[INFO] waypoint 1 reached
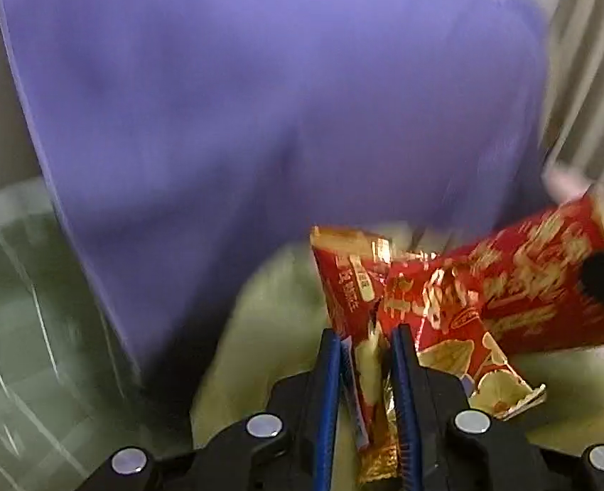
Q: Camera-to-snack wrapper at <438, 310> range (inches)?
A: Approximately 5.0 inches
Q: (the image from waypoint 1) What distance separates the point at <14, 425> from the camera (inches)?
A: Approximately 8.0 inches
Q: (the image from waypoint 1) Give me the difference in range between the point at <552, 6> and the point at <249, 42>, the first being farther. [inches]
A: Approximately 43.1 inches
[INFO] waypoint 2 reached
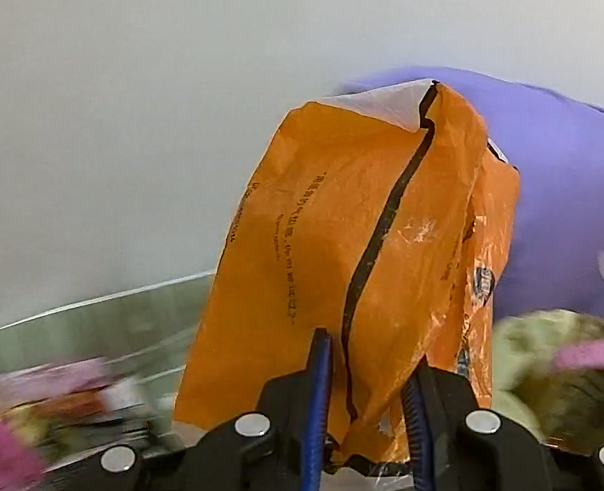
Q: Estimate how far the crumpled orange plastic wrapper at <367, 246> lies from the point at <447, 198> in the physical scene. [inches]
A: Approximately 1.1 inches
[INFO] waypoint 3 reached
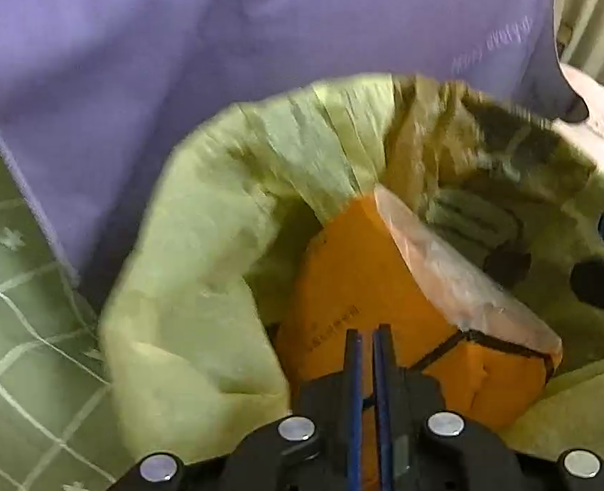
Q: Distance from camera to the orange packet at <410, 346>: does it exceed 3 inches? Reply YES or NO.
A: YES
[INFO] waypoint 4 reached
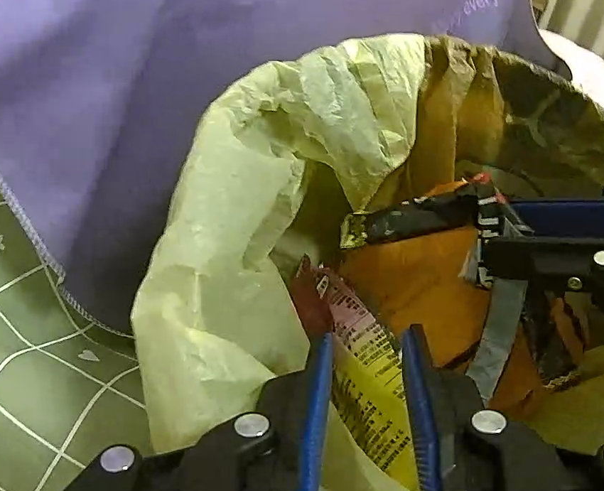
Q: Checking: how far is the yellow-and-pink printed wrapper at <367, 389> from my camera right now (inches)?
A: Approximately 6.5 inches
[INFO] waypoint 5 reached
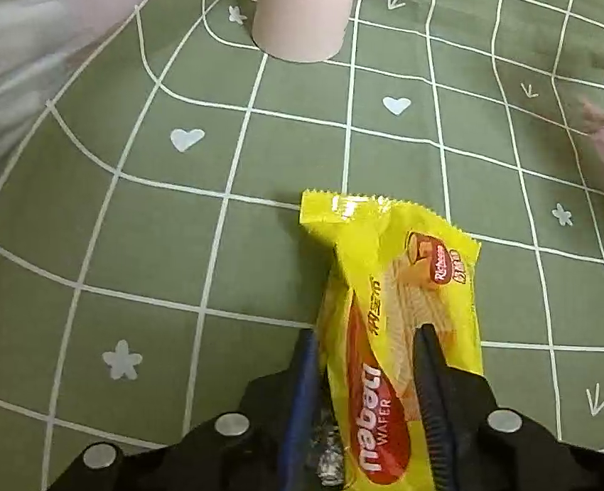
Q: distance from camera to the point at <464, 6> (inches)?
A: Approximately 9.7 inches
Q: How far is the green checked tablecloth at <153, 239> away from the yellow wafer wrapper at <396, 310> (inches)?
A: Approximately 3.7 inches
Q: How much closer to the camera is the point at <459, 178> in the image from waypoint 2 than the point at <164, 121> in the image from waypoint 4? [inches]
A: 3.0 inches
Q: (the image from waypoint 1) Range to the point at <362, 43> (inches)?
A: Approximately 11.5 inches
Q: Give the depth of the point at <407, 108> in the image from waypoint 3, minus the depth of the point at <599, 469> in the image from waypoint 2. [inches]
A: 5.6 inches
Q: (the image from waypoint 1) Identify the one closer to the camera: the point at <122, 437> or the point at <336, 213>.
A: The point at <122, 437>
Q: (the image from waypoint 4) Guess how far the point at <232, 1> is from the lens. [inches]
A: Approximately 7.3 inches
